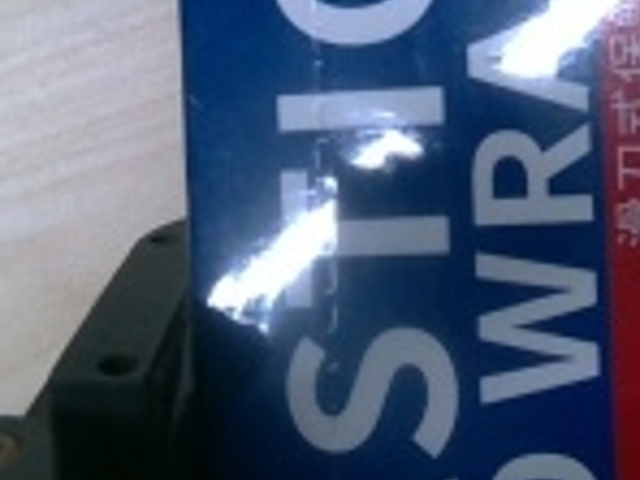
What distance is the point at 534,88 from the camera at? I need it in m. 0.070 m.
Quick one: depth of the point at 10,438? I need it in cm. 7.0 cm.
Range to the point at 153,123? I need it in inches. 7.6 in.
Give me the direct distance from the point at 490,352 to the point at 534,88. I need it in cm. 2.0 cm.
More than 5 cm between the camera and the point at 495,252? Yes.
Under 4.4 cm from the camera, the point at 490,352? No.
